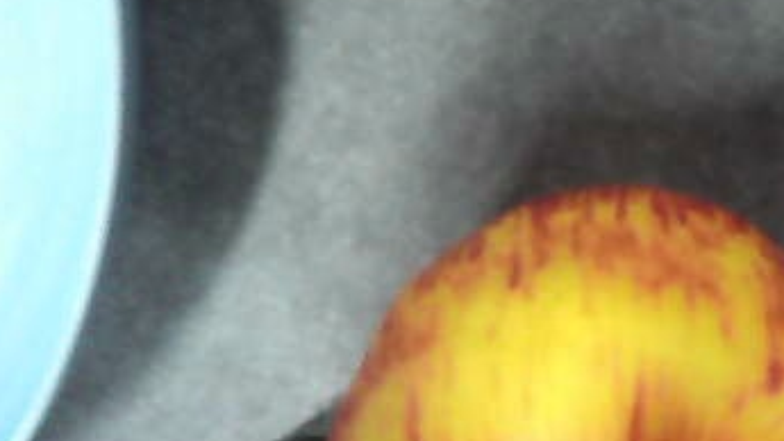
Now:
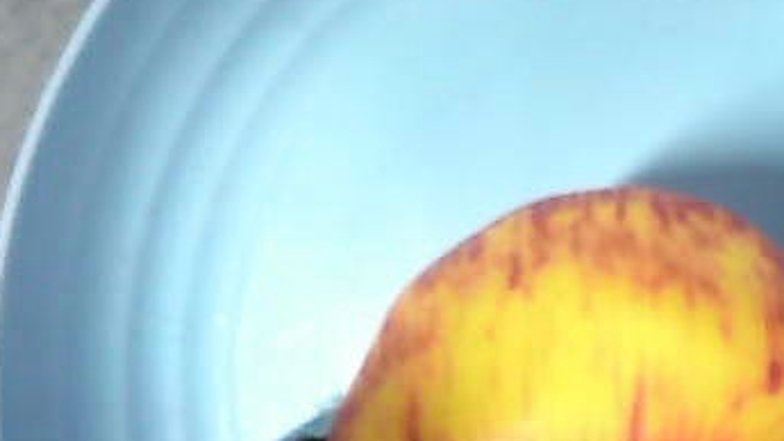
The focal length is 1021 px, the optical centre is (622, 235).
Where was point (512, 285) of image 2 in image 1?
moved
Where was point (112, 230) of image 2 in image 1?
out of view
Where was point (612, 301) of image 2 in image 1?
moved
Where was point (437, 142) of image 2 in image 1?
out of view
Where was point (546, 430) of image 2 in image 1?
moved
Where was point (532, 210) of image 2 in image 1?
moved
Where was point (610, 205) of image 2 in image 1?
moved
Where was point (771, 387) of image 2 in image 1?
moved
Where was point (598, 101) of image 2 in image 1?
out of view
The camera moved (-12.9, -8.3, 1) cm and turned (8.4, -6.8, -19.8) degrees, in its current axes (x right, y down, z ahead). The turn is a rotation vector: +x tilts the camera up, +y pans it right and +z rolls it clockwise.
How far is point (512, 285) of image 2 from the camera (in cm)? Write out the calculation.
Match in image 1: it moved, so can't triangulate
Estimated depth ≈ 9.5 cm
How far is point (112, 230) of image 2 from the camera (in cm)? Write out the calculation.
Match in image 1: out of view, so can't triangulate
Estimated depth ≈ 16.1 cm
